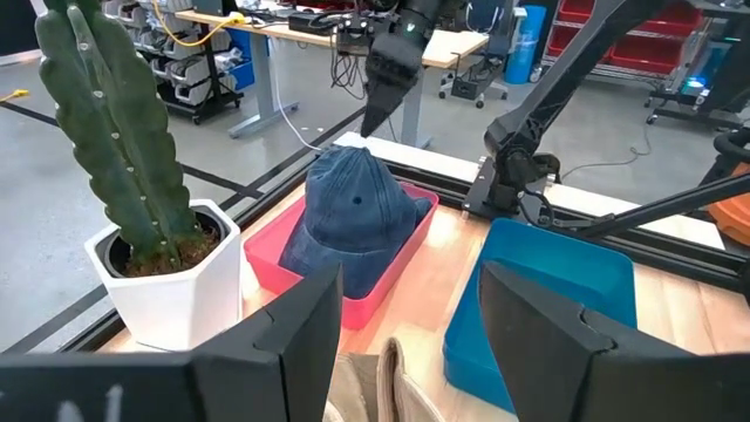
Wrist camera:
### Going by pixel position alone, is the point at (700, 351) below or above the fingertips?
below

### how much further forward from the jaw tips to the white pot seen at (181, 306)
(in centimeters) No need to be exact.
22

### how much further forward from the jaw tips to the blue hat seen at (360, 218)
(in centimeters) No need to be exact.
35

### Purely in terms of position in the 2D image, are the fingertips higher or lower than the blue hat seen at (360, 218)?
lower

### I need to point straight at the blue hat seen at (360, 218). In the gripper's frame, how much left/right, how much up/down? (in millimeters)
left 34 and down 112

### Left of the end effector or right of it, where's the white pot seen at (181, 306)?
left

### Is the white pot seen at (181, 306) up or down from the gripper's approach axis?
down

